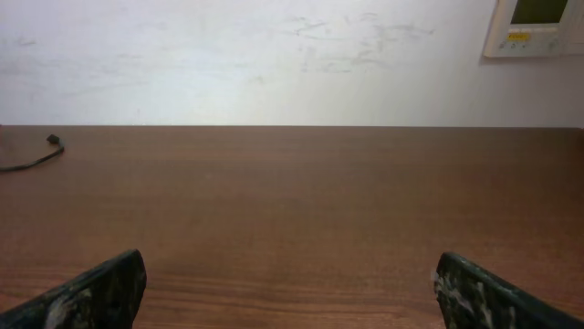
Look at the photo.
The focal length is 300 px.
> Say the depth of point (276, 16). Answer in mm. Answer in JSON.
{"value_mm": 536}
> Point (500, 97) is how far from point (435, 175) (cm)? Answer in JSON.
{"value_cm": 28.2}
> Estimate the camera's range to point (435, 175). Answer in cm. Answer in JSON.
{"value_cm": 45.8}
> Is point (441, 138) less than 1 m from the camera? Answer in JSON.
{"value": true}
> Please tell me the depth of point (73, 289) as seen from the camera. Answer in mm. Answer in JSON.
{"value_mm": 67}
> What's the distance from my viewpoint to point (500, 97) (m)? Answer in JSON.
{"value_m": 0.590}
